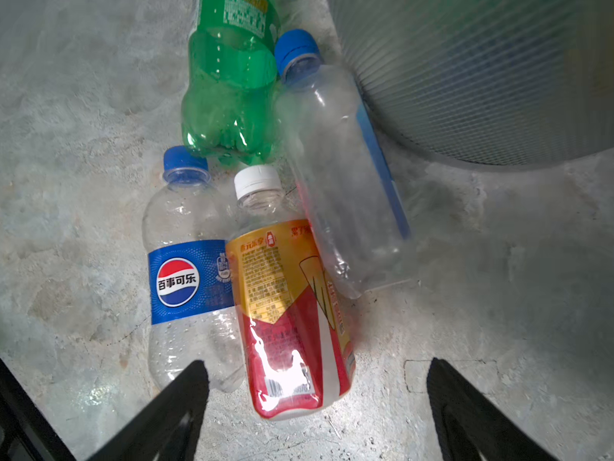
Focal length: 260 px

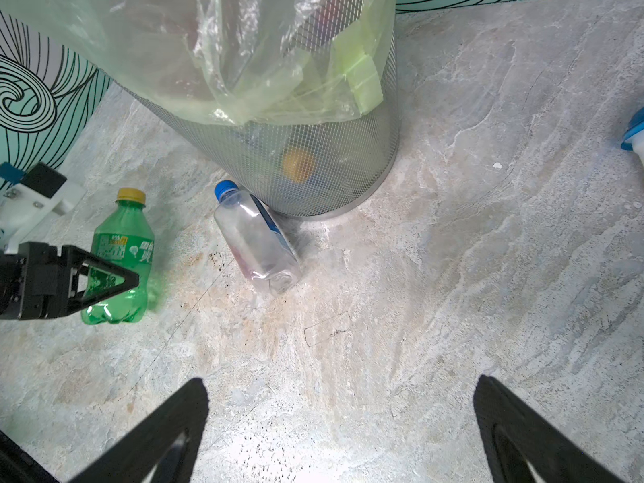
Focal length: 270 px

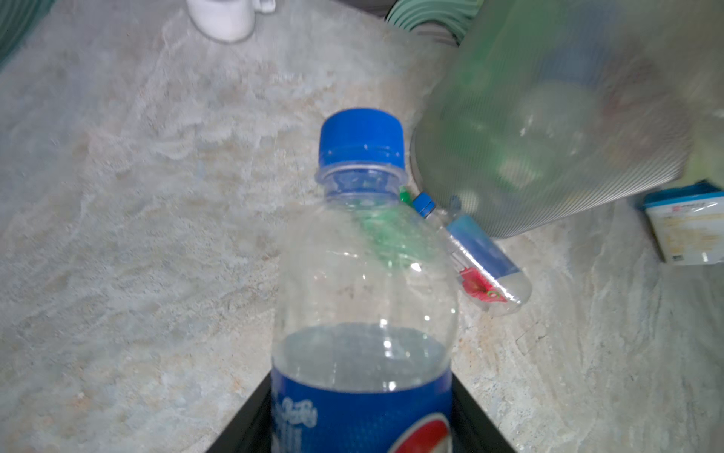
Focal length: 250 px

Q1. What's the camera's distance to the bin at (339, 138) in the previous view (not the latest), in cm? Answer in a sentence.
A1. The image puts the bin at (339, 138) in the previous view (not the latest) at a depth of 22.4 cm.

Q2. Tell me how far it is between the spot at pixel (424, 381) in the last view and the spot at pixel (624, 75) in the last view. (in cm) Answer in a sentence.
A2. The Euclidean distance from the spot at pixel (424, 381) in the last view to the spot at pixel (624, 75) in the last view measures 20.0 cm.

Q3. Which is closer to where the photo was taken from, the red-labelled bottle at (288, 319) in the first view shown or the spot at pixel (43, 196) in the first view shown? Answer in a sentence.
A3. Between the red-labelled bottle at (288, 319) in the first view shown and the spot at pixel (43, 196) in the first view shown, the one closer to the camera is the red-labelled bottle at (288, 319) in the first view shown.

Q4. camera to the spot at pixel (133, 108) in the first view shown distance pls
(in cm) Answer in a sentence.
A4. From where the picture was taken, the spot at pixel (133, 108) in the first view shown is about 25.9 cm away.

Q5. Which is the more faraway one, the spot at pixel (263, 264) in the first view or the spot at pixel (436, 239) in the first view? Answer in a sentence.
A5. Between the spot at pixel (263, 264) in the first view and the spot at pixel (436, 239) in the first view, the one lying at greater depth is the spot at pixel (436, 239) in the first view.

